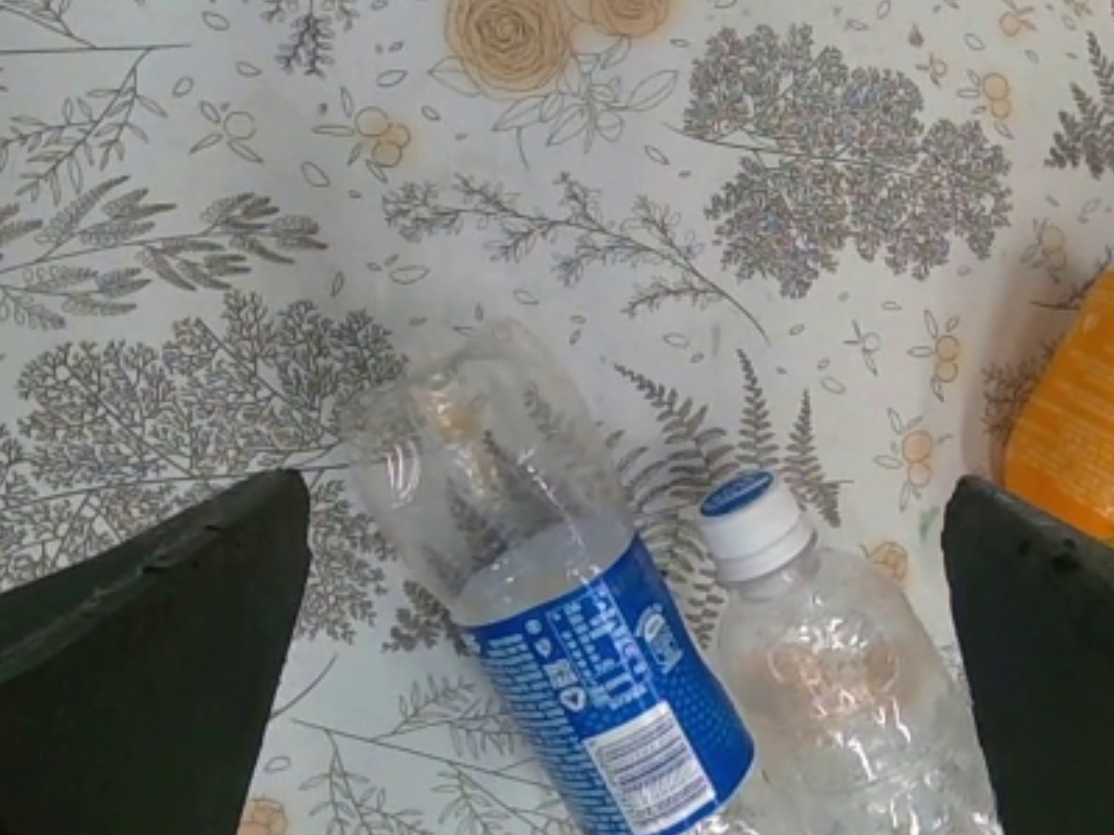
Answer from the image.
Input: Sweeping the gripper from the image's right edge toward its left edge, which object does it meet first, the blue-labelled bottle at (x=481, y=464) or the white cap at (x=755, y=526)?
Output: The white cap.
Input: In a mirror-image copy of this photo, is the white cap at (x=755, y=526) to the left or right of the blue-labelled bottle at (x=481, y=464)?
Output: Left.
